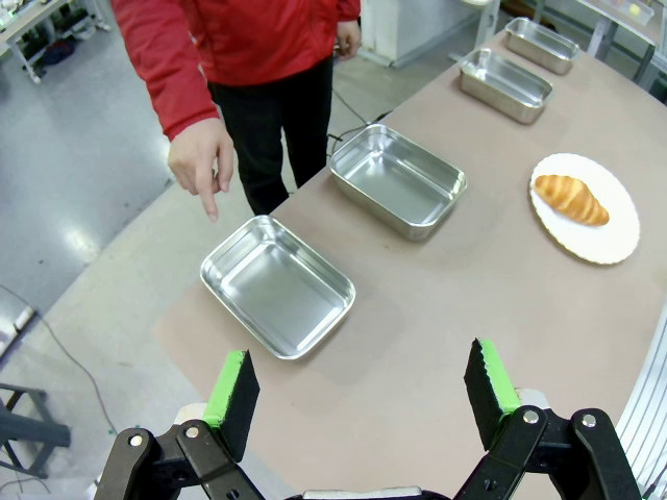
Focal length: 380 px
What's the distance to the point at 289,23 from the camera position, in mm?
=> 645
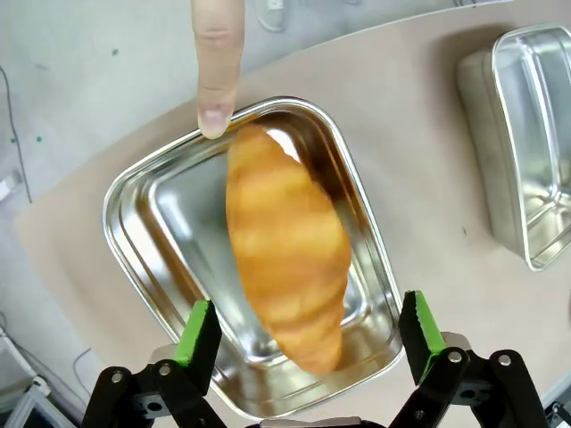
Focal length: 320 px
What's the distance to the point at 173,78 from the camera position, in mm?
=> 960
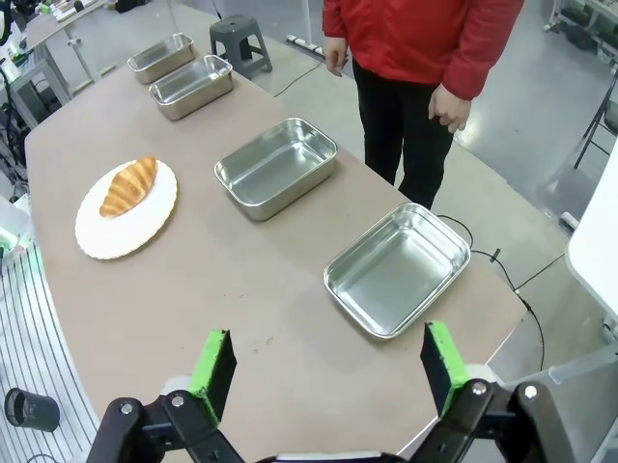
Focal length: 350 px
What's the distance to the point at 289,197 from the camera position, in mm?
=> 540
